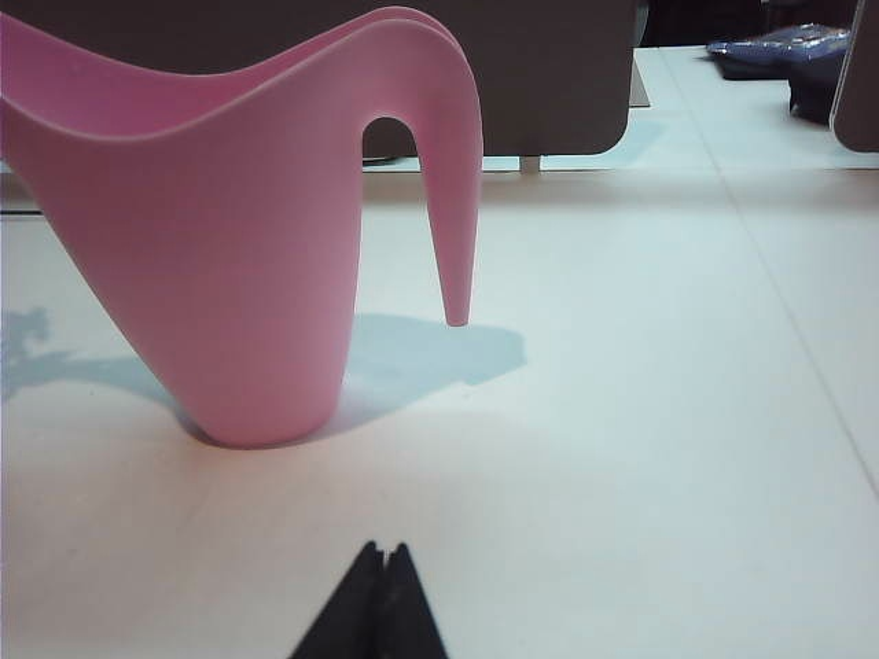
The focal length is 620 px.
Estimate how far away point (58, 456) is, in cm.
36.3
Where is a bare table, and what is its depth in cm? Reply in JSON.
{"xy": [659, 455], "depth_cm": 33.2}
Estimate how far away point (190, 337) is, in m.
0.294
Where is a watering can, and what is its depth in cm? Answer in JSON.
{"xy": [235, 234], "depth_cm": 26.2}
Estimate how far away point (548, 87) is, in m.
0.653
